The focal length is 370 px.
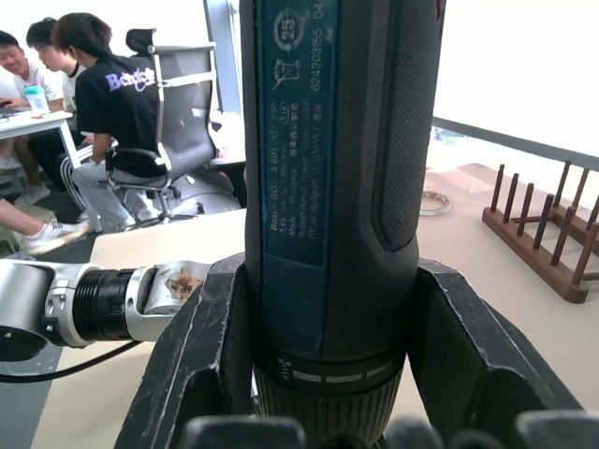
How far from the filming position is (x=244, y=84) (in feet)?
0.213

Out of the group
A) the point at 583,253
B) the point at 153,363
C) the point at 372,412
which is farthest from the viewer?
the point at 583,253

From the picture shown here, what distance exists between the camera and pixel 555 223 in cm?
55.1

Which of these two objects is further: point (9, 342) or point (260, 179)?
point (9, 342)

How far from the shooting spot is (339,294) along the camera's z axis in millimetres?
68

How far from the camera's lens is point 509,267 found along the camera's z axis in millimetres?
481

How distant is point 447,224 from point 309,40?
58.6 cm

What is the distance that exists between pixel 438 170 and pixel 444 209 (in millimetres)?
192

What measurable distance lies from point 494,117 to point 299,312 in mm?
977

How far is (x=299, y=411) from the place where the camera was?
0.080 meters

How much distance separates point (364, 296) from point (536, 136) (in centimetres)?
90.6

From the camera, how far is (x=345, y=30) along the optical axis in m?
0.056

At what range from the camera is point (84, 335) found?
28.4 cm

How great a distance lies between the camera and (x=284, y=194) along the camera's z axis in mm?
65

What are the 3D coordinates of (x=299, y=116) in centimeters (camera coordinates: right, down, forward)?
(0.0, -1.7, 6.1)

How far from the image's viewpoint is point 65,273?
296mm

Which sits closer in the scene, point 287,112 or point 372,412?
point 287,112

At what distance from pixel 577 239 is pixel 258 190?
585 mm

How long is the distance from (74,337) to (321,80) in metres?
0.307

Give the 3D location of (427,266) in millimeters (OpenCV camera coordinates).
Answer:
(27, 10, 81)

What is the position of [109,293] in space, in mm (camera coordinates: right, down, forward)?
(-148, 56, 282)

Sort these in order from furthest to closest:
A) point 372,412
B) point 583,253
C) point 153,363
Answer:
point 583,253 → point 372,412 → point 153,363

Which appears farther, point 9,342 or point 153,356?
point 9,342
